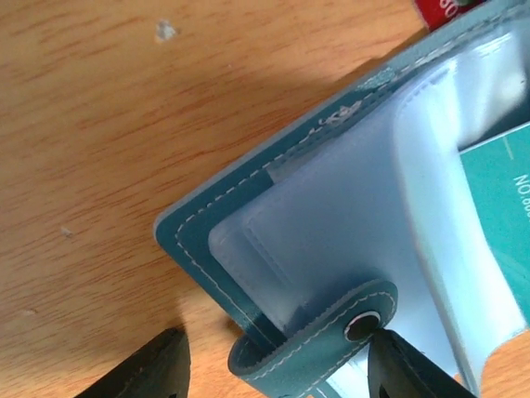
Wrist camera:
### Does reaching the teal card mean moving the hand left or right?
right

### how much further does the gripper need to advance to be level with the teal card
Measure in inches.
0.2

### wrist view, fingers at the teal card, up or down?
up

